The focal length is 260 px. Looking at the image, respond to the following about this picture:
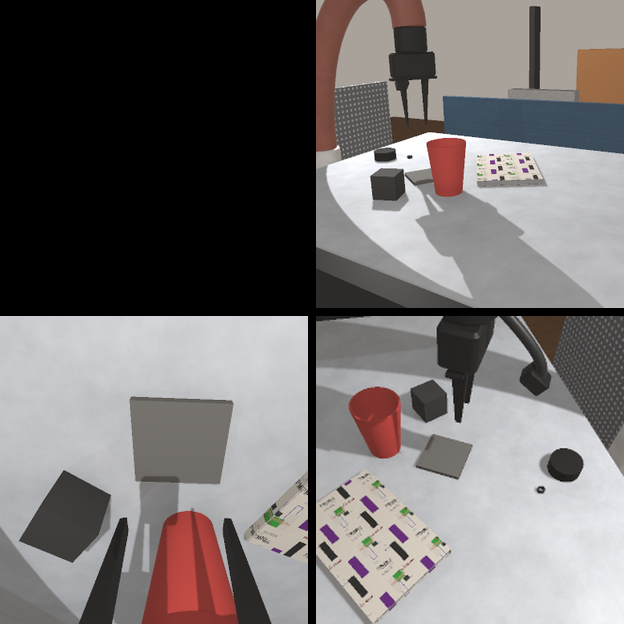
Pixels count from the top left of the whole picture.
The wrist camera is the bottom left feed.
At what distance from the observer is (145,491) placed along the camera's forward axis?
272 mm

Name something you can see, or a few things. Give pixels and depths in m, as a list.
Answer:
- cup (189,588): 0.203 m
- tile (179,439): 0.222 m
- block (67,518): 0.229 m

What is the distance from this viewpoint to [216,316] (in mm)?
172

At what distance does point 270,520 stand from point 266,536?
0.078ft

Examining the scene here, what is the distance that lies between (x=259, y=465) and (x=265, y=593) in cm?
23.4

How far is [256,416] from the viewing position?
21.2 cm

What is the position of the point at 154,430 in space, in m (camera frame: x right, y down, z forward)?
(0.000, -0.033, 0.220)

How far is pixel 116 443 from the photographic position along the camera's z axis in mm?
240

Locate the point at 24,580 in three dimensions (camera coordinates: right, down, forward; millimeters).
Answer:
(-181, 154, 388)

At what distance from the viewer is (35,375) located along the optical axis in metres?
0.209

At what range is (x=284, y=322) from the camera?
0.170m

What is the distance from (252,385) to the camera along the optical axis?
7.76 inches

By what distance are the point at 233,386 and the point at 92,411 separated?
0.116 metres

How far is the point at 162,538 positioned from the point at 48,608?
0.922 ft

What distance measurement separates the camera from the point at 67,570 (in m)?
0.367
